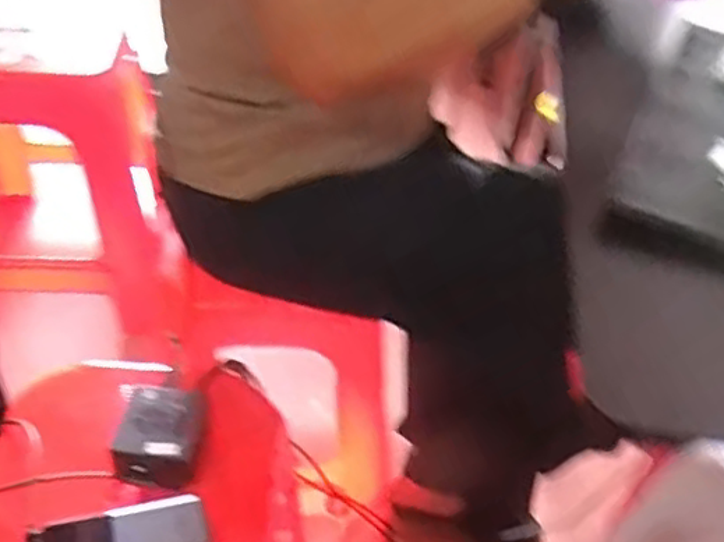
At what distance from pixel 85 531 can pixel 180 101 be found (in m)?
0.420

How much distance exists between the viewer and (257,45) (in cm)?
75.7

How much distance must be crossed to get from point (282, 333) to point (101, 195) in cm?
96.4

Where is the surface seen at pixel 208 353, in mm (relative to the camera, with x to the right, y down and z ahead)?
(-172, 93, 913)

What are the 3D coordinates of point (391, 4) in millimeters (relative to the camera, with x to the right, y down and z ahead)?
(22, -205, 669)

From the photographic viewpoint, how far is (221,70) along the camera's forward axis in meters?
0.806

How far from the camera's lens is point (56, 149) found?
1.654m

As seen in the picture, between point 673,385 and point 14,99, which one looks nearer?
point 673,385

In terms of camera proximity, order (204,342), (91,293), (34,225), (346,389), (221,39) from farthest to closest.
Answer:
(34,225) > (91,293) > (346,389) > (204,342) > (221,39)

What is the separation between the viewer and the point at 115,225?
71.32 inches

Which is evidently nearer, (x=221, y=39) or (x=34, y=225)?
(x=221, y=39)

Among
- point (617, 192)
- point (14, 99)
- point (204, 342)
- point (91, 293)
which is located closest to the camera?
point (617, 192)

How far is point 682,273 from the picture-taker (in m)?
0.604

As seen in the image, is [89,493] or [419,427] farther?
[419,427]

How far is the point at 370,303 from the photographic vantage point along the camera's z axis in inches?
35.29

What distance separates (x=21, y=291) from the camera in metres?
1.374

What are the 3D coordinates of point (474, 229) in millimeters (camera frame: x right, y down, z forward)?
(113, -40, 839)

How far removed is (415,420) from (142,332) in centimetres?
56.4

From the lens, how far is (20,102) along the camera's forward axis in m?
1.234

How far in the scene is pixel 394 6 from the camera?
66.9 centimetres

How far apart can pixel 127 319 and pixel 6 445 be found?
680 mm

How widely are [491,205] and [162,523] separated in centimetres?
43.1

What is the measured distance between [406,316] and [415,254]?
103mm
